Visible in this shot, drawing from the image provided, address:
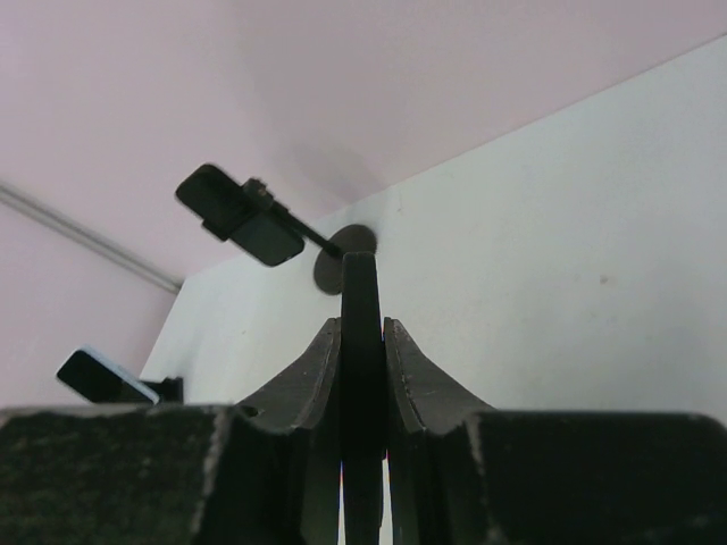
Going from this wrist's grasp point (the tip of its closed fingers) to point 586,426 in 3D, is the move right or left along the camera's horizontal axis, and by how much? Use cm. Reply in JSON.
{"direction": "right", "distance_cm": 1.7}

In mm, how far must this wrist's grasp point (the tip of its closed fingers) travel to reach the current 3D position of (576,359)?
258

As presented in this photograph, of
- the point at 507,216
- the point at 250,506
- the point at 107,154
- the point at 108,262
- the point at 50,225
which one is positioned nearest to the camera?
the point at 250,506

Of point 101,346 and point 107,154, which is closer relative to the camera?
point 107,154

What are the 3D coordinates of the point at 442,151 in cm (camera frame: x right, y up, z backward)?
(9.8, 16.5, -58.7)

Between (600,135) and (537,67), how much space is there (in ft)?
0.322

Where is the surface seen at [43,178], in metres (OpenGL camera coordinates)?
(-0.611, 0.183, -0.826)

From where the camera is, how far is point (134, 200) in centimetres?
82.7

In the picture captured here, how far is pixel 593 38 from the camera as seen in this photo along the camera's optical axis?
42.9cm

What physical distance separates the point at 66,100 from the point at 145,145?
0.117 meters

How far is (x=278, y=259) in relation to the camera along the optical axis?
22.08 inches

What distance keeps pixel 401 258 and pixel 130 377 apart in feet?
1.578

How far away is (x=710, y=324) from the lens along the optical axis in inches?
11.64

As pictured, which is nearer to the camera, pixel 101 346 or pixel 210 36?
pixel 210 36

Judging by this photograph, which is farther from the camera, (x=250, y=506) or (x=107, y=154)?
(x=107, y=154)

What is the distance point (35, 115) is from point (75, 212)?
0.277 m

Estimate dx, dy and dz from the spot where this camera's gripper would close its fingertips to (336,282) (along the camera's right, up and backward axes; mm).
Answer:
(-42, 8, -457)

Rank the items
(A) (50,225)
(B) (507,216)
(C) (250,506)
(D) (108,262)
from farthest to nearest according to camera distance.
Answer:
(D) (108,262) → (A) (50,225) → (B) (507,216) → (C) (250,506)

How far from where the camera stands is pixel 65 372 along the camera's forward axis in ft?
2.241

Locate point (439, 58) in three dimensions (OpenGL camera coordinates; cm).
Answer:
(7.6, 23.6, -47.9)

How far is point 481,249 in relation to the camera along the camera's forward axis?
0.475m

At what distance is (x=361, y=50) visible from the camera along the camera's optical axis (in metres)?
0.488

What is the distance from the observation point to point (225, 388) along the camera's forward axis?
0.679m

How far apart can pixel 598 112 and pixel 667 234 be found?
7.05 inches

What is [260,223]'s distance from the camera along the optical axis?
1.677 feet

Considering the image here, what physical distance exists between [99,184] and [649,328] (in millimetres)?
874

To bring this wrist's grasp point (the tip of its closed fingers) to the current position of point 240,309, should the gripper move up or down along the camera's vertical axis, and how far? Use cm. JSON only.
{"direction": "down", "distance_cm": 4.3}
